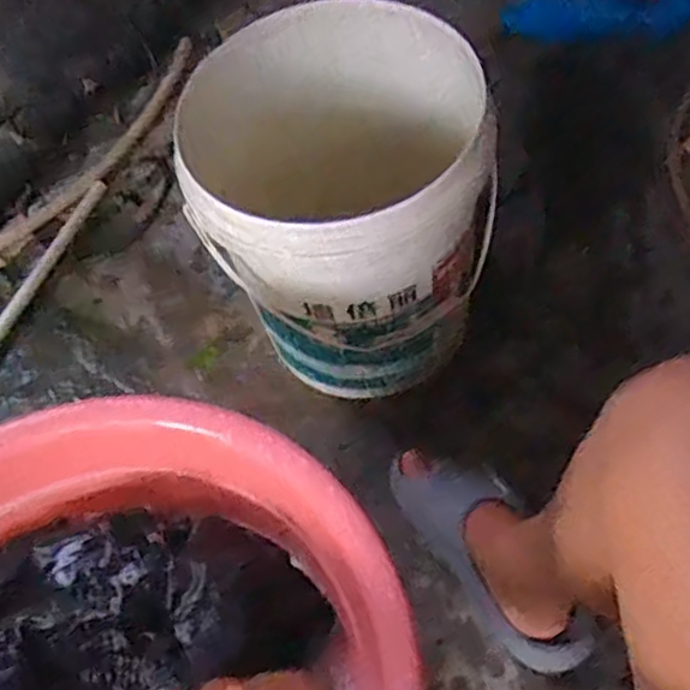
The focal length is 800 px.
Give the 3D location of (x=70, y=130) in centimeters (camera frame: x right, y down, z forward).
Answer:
(-42.2, -32.9, 122.5)

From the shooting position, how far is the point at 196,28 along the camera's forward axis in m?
1.33

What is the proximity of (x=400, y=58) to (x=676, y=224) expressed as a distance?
0.49m

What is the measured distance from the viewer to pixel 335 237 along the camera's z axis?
712 mm

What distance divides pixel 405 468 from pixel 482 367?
211mm

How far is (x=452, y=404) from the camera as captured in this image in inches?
40.37

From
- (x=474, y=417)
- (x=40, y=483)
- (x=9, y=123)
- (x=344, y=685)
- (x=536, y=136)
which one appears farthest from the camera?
(x=536, y=136)

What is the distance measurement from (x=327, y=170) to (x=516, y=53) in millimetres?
629

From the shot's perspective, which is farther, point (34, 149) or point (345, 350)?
point (34, 149)

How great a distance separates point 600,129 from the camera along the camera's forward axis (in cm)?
131.4

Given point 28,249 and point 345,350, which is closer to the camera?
point 345,350

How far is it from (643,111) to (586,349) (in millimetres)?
458

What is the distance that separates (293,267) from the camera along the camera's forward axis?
0.74 metres

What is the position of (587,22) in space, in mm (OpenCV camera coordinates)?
(374, -499, 1247)

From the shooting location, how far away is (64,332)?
1.09 metres

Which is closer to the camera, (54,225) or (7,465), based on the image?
(7,465)

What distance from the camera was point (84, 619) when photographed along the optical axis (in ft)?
1.89

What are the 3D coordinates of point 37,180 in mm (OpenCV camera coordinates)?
(-467, -249, 1213)

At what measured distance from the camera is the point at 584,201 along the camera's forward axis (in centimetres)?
135.2

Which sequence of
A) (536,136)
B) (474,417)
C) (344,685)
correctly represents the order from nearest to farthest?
(344,685) < (474,417) < (536,136)

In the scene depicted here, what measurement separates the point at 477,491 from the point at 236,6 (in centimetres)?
95.3

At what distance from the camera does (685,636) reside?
0.36 metres

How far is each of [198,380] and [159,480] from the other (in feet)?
1.25
